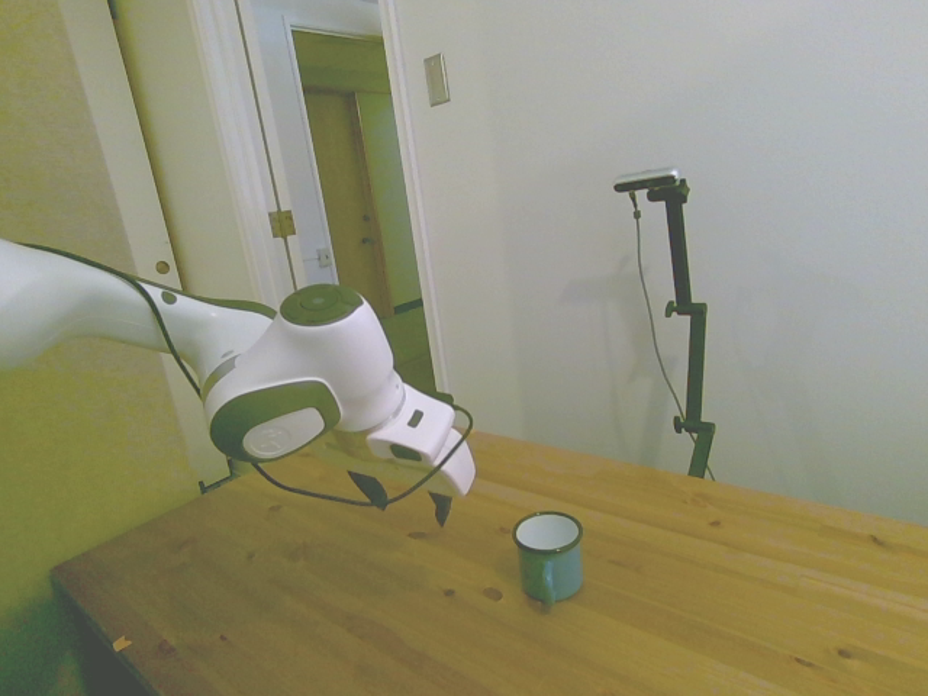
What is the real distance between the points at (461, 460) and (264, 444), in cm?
20.0
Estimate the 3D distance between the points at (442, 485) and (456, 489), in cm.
1.6
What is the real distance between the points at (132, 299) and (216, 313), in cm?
7.5
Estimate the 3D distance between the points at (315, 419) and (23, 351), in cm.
21.2
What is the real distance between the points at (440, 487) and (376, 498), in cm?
13.3
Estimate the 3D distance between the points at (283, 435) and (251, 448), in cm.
2.8
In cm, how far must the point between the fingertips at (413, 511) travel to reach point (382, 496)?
4.5
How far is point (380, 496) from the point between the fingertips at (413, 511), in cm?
4.6
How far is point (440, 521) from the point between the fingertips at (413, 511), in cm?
4.8
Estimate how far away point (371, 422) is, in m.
0.549
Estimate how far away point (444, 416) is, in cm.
57.6
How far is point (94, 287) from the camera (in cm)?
45.5
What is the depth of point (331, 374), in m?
0.500
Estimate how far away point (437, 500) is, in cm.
65.7
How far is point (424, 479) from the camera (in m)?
0.618
